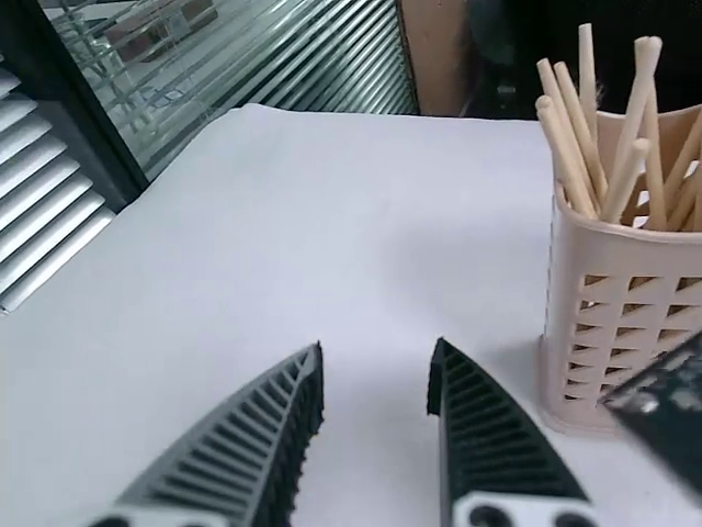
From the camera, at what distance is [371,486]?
274 mm

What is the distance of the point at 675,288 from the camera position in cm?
17.6

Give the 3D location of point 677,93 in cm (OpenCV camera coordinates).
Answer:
(38.2, -19.9, 58.0)

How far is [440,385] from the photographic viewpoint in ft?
0.386

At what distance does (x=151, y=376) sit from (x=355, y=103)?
70.3 centimetres

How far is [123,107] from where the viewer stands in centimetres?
54.7

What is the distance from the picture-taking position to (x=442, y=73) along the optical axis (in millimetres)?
1094

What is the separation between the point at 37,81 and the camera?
446mm

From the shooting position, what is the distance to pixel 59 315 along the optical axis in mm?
429

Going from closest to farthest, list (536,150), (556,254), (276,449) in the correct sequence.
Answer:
(276,449), (556,254), (536,150)

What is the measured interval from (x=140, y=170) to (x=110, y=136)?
4.9cm

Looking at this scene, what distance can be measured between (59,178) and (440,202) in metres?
0.371

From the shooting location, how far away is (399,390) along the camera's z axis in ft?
1.019

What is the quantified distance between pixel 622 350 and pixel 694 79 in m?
0.500

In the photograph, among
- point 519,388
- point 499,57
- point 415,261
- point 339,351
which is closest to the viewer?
point 519,388

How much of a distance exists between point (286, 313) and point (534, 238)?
0.196m

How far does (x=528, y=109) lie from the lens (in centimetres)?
74.4

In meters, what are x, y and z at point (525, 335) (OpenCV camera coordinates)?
(0.112, 0.046, 0.318)

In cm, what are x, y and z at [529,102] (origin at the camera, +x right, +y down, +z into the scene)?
(26.2, -23.7, 73.1)

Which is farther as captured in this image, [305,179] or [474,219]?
[305,179]

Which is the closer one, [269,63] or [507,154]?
[507,154]

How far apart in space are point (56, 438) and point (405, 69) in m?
0.934

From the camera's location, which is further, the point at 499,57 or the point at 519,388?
the point at 499,57
